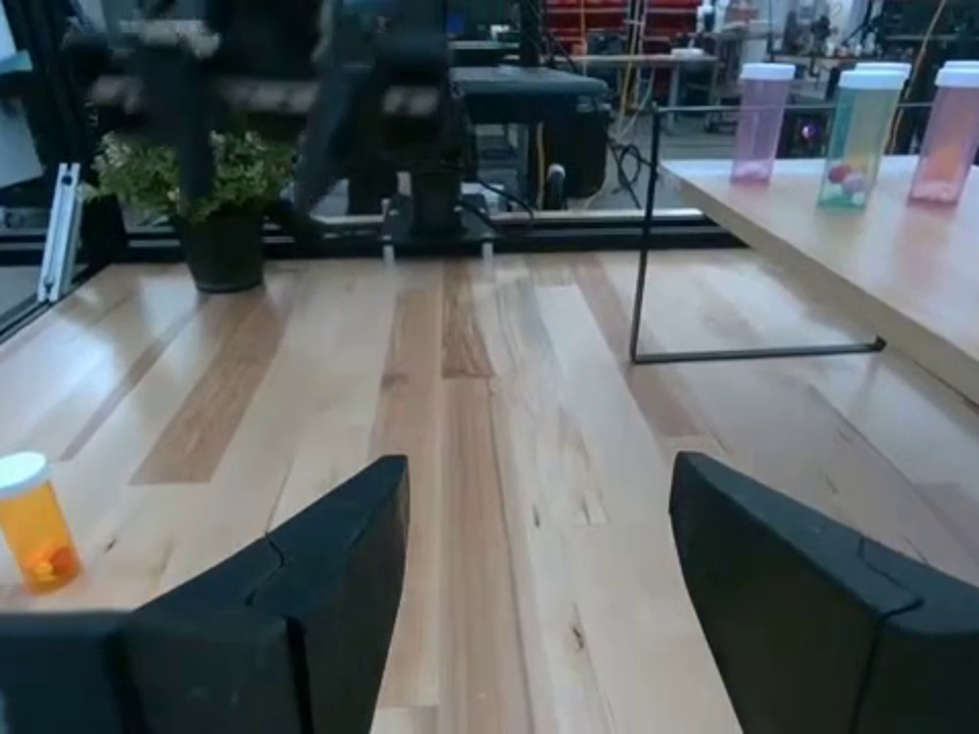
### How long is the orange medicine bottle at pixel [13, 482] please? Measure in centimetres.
Around 6.7 centimetres, longest side.

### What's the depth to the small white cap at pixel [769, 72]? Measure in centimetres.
Its depth is about 35.7 centimetres.

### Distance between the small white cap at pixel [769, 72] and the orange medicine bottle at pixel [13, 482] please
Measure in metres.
Around 0.420 metres.

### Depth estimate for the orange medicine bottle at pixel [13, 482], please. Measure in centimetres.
It's 27.4 centimetres away.

